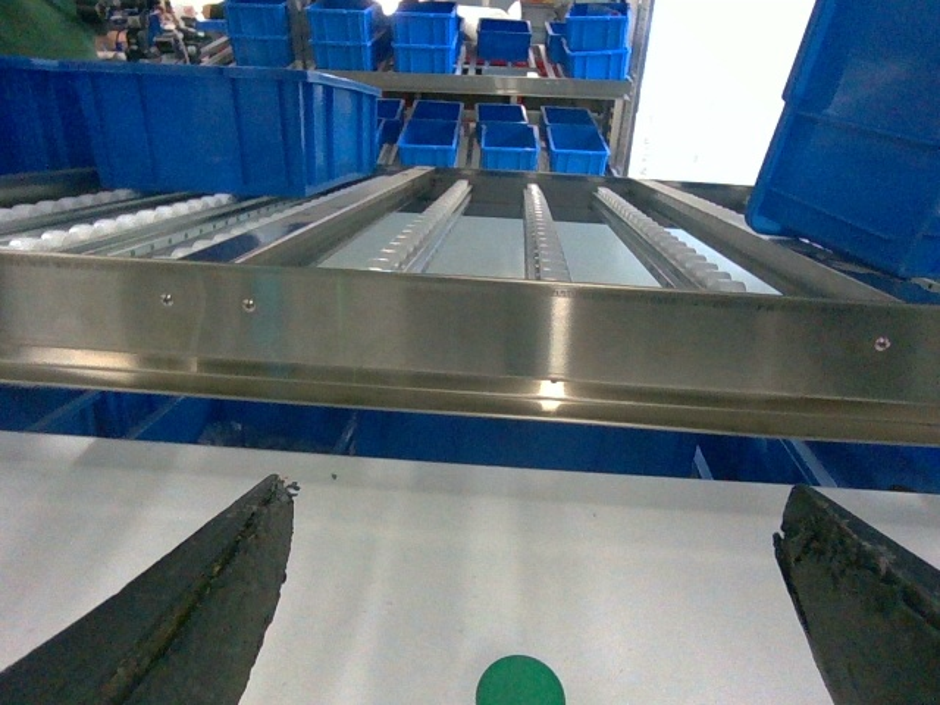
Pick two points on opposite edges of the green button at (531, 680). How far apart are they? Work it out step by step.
True span: about 3.3 cm
Opposite edges: (481, 680), (558, 680)
Span in pixels = 558 - 481 = 77 px
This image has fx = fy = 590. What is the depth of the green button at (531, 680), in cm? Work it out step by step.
Depth = focal length * true span / span in pixels = 590 * 3.3 / 77 = 25.3 cm
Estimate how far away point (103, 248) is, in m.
0.572
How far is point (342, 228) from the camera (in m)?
0.666
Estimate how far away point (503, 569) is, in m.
0.392
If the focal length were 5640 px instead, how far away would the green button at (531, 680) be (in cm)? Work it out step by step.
Depth = focal length * true span / span in pixels = 5640 * 3.3 / 77 = 241.7 cm
